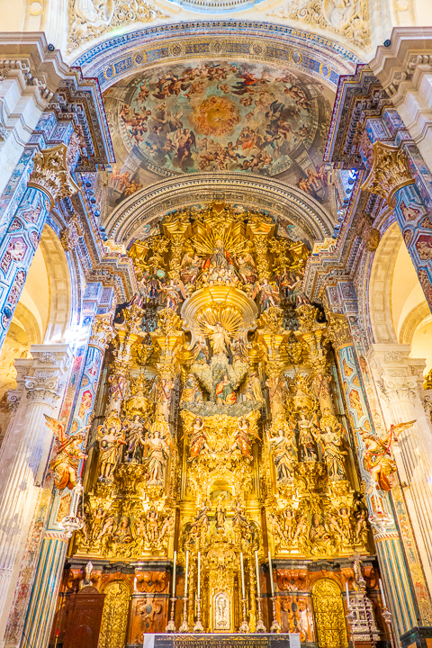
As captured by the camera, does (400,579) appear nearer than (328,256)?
Yes

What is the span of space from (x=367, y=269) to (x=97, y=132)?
6800 mm

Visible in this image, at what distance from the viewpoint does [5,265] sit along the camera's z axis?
673 centimetres

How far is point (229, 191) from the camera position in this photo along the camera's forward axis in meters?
15.7

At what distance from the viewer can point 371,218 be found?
34.3ft

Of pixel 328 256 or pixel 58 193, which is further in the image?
pixel 328 256

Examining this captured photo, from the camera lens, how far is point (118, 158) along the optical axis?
45.7 feet

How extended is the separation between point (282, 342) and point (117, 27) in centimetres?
903

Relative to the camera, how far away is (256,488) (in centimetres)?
1208

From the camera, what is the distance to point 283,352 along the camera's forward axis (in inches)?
550

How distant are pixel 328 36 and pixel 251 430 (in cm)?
957

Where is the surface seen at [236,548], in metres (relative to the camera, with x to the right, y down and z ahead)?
(0.46, 5.15, 10.76)

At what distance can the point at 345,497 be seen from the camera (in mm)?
10508

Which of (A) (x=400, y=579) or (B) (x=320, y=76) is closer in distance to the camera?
(A) (x=400, y=579)

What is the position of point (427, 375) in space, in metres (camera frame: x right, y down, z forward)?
(6.24, 1.52, 13.80)

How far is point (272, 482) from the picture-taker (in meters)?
11.6

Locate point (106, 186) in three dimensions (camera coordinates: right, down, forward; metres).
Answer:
(-3.25, -4.08, 13.95)

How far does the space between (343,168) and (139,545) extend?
9.58m

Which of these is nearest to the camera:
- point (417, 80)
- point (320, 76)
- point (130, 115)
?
point (417, 80)

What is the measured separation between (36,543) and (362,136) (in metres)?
9.65

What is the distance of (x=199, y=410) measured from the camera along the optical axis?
1285 centimetres

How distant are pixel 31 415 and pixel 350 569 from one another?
7.45 meters

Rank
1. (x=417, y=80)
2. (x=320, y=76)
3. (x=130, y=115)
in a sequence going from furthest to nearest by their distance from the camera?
(x=130, y=115), (x=320, y=76), (x=417, y=80)
